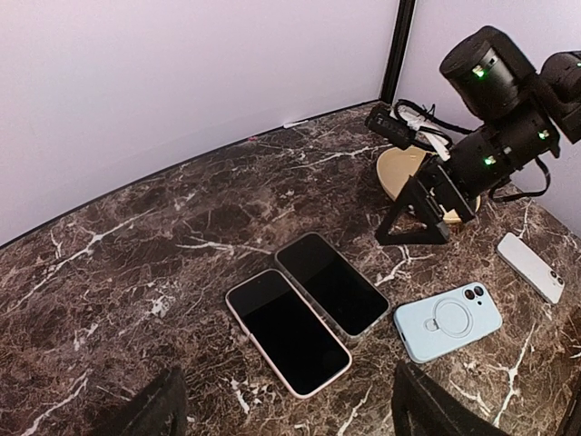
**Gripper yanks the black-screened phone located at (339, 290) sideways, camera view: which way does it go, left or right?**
left

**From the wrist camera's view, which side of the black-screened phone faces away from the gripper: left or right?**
right

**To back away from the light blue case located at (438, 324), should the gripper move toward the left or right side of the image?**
left

